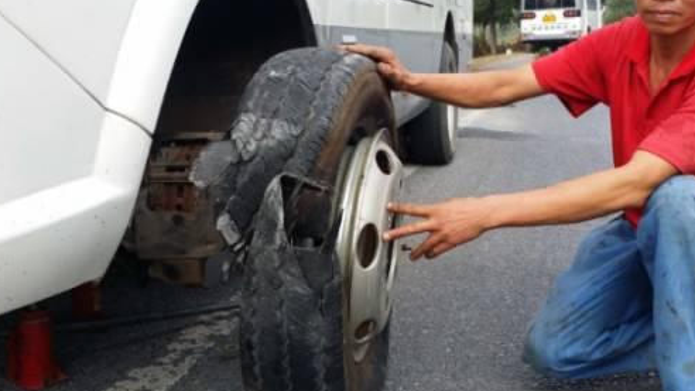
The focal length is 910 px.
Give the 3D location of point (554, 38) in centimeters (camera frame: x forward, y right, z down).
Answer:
(3320, 762, -577)

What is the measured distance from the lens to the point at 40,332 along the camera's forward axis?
236cm

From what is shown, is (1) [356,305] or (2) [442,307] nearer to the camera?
(1) [356,305]

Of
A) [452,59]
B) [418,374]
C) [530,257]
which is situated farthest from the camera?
[452,59]

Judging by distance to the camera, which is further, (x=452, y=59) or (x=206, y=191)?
(x=452, y=59)

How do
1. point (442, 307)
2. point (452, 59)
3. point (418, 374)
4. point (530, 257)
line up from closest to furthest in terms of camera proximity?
point (418, 374)
point (442, 307)
point (530, 257)
point (452, 59)

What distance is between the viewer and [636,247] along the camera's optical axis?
237 cm

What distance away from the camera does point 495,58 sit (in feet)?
102

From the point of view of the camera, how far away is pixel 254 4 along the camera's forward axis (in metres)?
2.62

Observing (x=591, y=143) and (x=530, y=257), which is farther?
(x=591, y=143)

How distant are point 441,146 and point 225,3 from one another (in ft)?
12.5

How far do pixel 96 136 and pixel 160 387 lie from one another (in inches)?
42.6

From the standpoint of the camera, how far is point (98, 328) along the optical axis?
9.00ft

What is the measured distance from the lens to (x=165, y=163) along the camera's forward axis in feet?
7.44

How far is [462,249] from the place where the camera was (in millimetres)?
4092

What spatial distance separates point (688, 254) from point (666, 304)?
130 millimetres

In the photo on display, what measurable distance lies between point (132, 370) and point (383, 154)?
106 cm

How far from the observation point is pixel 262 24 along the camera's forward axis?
8.68 ft

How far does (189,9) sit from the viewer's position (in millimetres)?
1822

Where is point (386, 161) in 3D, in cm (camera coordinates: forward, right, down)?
(214, 9, -8)

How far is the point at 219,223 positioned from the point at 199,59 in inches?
41.4

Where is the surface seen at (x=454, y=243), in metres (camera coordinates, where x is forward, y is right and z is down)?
(1.94, 0.23, 0.10)

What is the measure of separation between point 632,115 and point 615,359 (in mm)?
661
